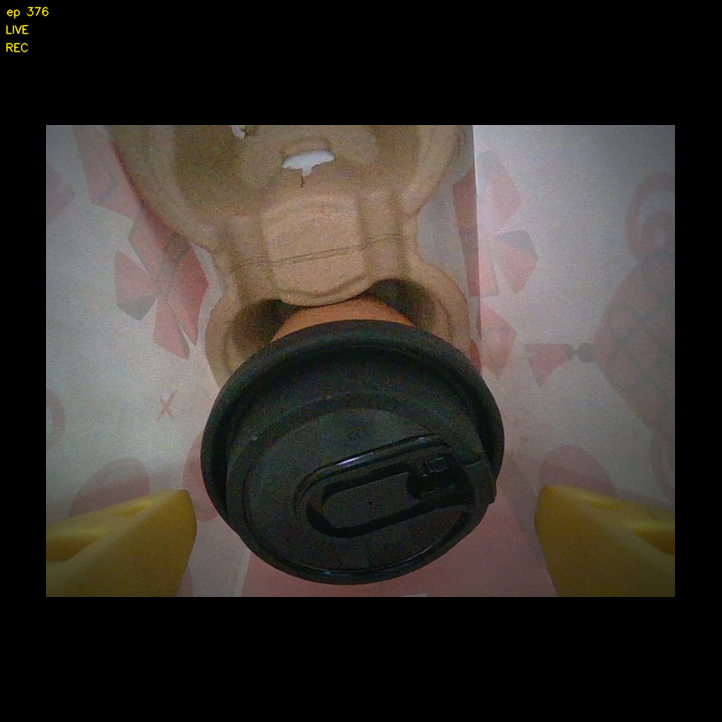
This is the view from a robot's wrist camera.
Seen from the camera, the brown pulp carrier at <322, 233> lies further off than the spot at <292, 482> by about 2.6 centimeters.
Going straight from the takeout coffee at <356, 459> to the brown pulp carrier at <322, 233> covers 6.4 centimeters.
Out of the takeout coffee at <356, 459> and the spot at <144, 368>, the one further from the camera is the spot at <144, 368>.
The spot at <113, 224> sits 10.1 centimeters from the camera.
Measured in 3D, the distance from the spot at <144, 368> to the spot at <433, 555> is 9.2 centimeters.
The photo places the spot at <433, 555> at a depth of 9.6 centimeters.
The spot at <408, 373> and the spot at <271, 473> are 3.7 centimeters apart.
